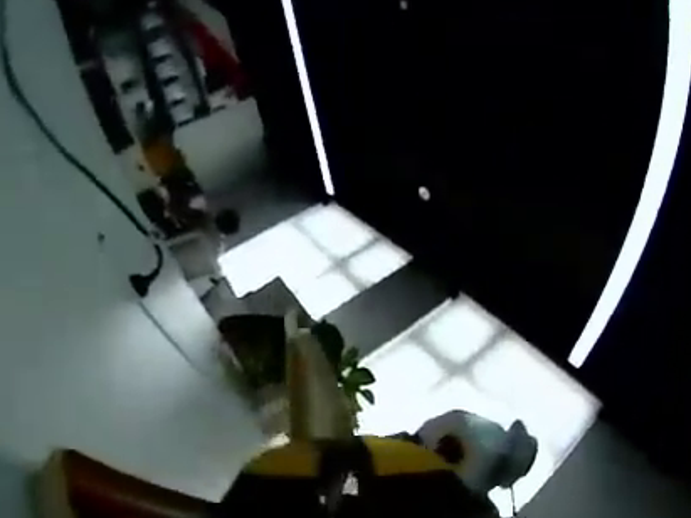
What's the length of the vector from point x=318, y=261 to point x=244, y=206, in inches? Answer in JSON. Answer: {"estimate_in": 66.9}
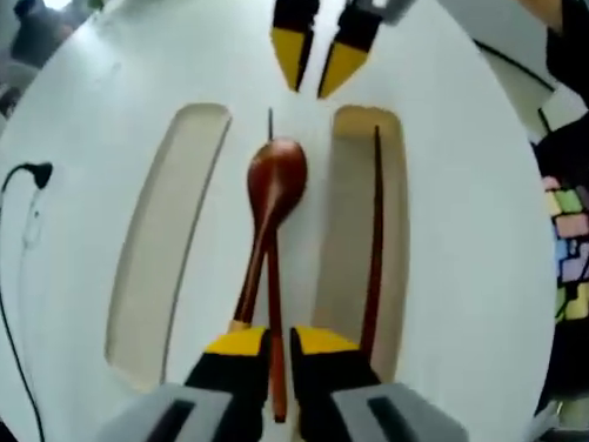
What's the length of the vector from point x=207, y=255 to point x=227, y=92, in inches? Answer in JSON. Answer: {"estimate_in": 5.9}
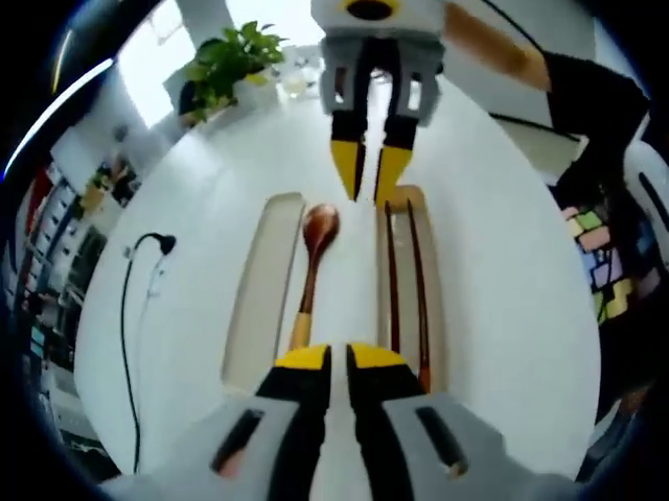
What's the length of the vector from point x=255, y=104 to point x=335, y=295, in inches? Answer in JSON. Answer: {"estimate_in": 29.3}
